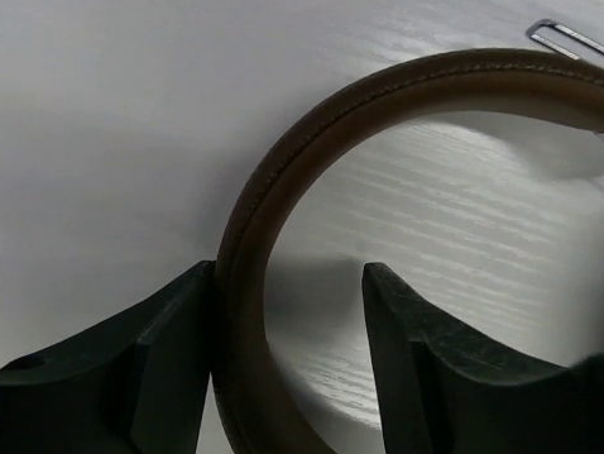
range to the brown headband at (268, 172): 125 mm
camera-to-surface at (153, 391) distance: 88 mm
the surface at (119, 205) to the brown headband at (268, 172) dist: 57 mm
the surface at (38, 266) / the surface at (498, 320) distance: 149 mm
